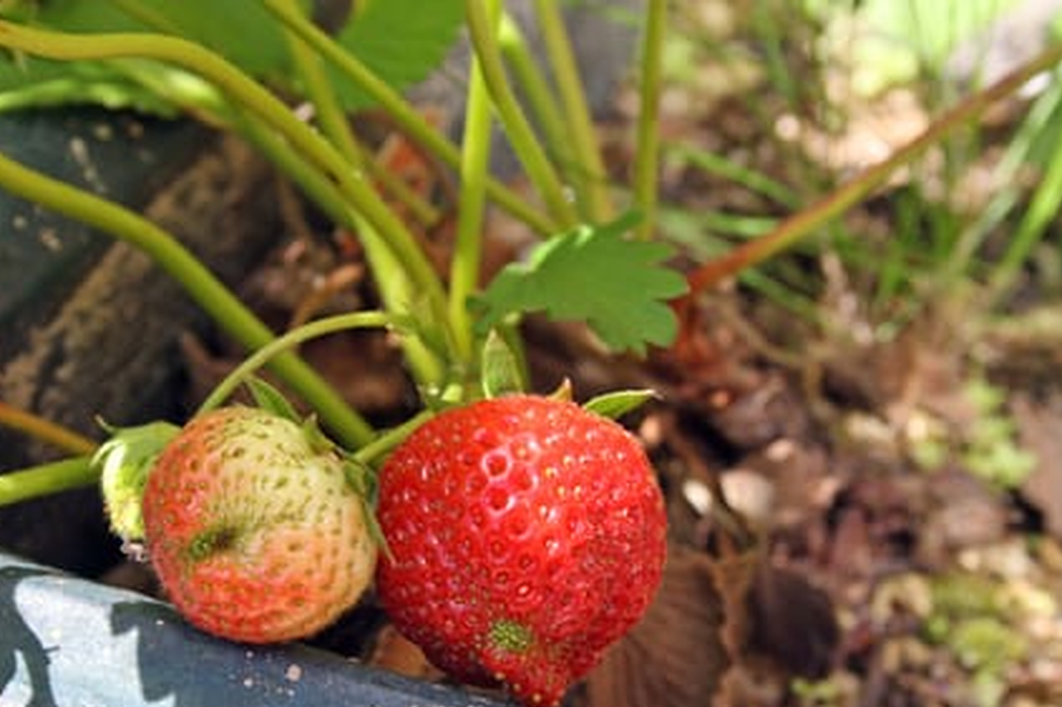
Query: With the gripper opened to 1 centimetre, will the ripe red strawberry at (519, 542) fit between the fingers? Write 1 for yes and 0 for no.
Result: 0
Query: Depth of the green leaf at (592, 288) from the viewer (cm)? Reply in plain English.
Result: I'd say 27.2 centimetres.
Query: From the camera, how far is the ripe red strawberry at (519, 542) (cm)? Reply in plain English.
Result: About 23.2 centimetres from the camera.
